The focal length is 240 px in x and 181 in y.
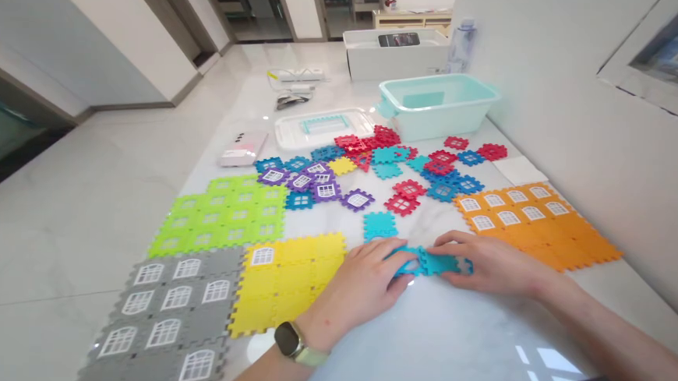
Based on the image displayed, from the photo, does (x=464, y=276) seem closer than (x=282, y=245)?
Yes

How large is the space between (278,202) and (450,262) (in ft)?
1.052

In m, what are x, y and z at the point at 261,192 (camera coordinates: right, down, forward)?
(-0.138, 0.005, 0.497)

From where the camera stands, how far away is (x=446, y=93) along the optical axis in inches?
22.68

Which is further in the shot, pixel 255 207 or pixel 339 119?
pixel 339 119

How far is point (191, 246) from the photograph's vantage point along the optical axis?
0.440 m

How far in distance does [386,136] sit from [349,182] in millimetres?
181

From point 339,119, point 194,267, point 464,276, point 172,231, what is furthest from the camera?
point 339,119

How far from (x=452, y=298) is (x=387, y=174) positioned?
0.294 m

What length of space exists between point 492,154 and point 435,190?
0.196 meters

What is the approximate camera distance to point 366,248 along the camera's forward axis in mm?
334

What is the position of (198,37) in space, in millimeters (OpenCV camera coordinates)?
(-1420, -2121, 2798)

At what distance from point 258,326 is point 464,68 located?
2.839 ft

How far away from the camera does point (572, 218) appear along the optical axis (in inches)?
13.28

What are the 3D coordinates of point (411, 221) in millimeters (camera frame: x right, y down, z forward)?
(123, 69, 392)

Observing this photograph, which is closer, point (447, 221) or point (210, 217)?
point (447, 221)

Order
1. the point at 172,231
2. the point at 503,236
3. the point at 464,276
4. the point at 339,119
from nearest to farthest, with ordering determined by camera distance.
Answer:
the point at 464,276 → the point at 503,236 → the point at 172,231 → the point at 339,119

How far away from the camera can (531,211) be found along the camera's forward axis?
1.175 ft

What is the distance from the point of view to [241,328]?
1.093ft

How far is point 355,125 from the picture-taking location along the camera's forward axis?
609mm

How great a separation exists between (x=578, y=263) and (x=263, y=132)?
0.703 meters

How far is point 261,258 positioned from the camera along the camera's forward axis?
15.60 inches

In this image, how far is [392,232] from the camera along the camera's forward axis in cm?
38.3
